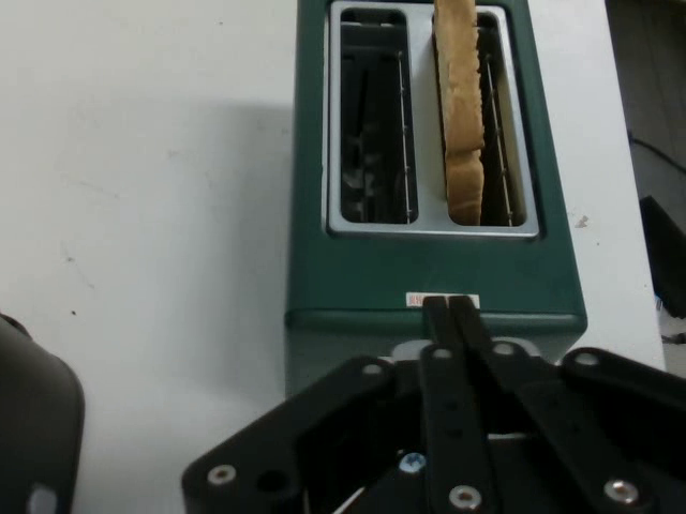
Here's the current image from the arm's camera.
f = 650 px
the point at (151,295) depth estimate: 433 mm
the toaster at pixel (435,278) depth estimate: 270 mm
the bread slice at pixel (461,107) depth estimate: 259 mm
the point at (364,346) depth estimate: 275 mm
